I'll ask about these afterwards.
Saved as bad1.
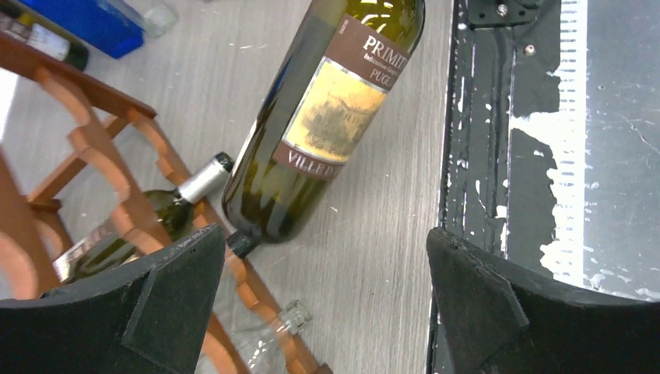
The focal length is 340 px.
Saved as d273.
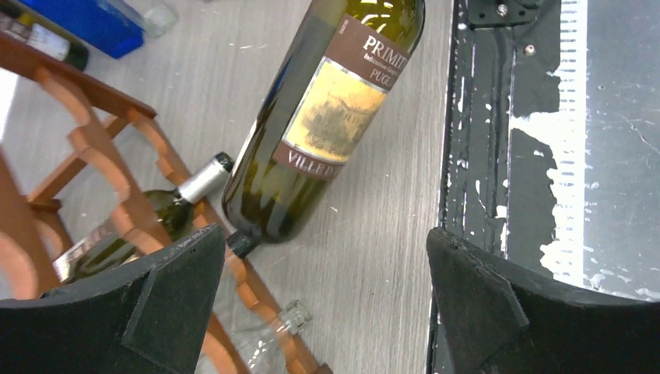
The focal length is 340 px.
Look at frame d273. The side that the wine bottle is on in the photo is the left.
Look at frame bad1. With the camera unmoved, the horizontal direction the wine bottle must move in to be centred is right.
